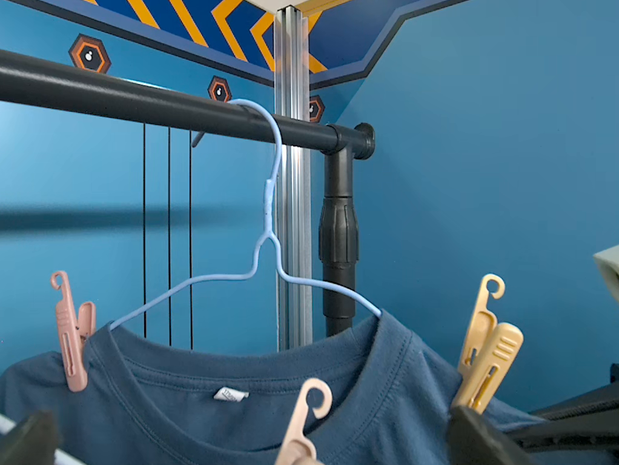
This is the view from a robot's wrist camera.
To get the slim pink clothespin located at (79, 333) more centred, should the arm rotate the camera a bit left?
Yes.
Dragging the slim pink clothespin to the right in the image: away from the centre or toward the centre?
Toward the centre.
